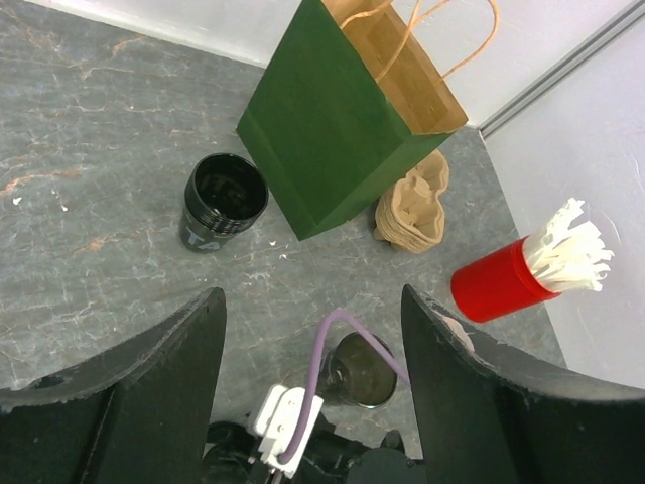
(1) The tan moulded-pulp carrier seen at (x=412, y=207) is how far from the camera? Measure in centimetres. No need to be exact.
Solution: 74
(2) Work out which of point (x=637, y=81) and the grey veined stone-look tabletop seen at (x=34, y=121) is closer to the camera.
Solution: grey veined stone-look tabletop seen at (x=34, y=121)
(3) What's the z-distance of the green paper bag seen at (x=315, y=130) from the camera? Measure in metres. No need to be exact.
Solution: 0.55
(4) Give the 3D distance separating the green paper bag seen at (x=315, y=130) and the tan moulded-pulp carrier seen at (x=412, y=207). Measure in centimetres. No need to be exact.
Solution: 26
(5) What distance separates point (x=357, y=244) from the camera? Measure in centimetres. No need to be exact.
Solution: 71
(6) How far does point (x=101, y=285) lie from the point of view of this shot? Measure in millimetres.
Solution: 492
